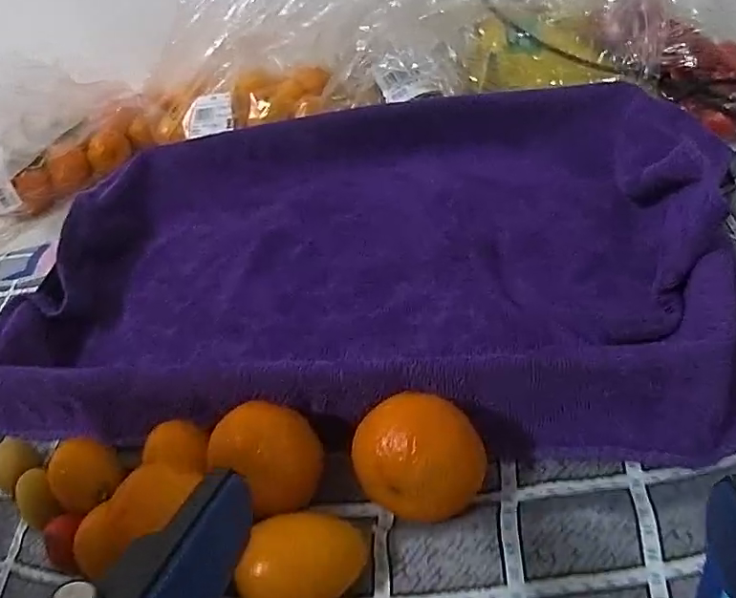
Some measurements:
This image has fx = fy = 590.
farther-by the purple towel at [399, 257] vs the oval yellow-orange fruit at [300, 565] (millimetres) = 123
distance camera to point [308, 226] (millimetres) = 322
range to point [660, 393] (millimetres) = 164
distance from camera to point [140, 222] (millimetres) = 368
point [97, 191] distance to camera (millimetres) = 366
